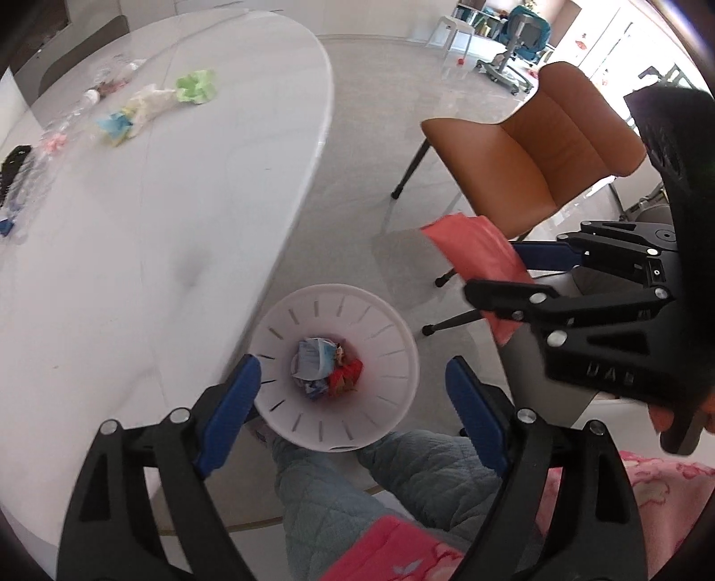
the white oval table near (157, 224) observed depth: 179 millimetres
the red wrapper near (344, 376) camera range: 594 millimetres
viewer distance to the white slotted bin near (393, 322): 433 millimetres
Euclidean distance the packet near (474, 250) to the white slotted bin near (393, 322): 299 millimetres
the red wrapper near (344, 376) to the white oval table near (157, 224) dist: 502 millimetres
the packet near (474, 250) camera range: 143 millimetres
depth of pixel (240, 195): 197 millimetres
